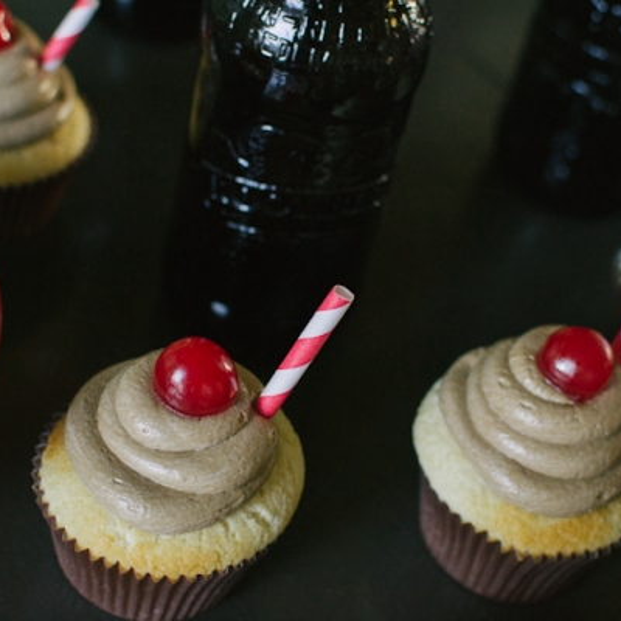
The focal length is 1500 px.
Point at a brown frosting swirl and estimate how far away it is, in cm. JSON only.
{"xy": [166, 451], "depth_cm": 38.6}
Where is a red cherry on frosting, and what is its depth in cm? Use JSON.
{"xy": [196, 378], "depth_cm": 38.1}
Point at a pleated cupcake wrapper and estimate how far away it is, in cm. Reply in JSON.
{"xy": [492, 559], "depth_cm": 42.8}
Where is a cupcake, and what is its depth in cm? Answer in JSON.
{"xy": [528, 463], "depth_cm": 41.4}
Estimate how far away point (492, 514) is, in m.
0.42
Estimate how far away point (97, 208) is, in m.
0.54
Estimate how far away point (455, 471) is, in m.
0.43
